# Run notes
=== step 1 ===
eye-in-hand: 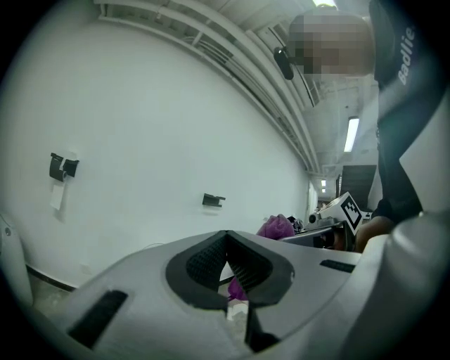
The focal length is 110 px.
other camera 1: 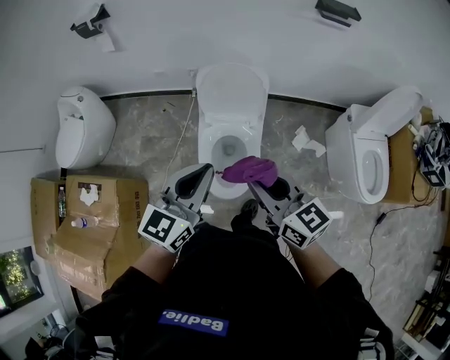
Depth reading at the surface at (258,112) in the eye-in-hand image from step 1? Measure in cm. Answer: Approximately 145.0 centimeters.
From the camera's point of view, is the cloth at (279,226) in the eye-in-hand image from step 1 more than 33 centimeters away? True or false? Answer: False.
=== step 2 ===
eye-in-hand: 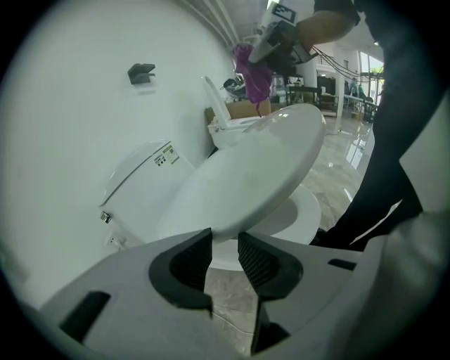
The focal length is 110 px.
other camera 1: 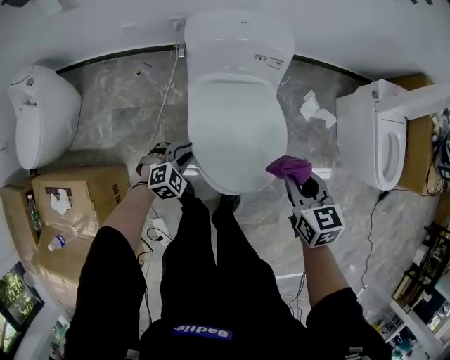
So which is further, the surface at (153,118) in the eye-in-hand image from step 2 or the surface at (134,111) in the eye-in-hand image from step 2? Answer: The surface at (153,118) in the eye-in-hand image from step 2.
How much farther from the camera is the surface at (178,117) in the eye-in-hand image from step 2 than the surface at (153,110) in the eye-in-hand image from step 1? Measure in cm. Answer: 21.0 centimeters.
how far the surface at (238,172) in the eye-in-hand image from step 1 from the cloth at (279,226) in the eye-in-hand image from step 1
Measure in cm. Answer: Approximately 102.1 centimeters.
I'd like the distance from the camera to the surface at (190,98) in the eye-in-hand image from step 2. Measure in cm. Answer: Approximately 96.0 centimeters.
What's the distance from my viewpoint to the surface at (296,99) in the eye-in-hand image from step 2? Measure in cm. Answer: Approximately 223.6 centimeters.
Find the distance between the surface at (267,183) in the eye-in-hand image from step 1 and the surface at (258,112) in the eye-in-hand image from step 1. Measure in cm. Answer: Approximately 110.8 centimeters.
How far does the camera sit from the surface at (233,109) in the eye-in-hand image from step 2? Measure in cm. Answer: Approximately 114.2 centimeters.
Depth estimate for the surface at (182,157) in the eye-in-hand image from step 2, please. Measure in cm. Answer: Approximately 48.3 centimeters.
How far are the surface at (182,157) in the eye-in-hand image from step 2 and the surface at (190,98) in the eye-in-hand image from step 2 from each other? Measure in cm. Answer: Approximately 93.0 centimeters.
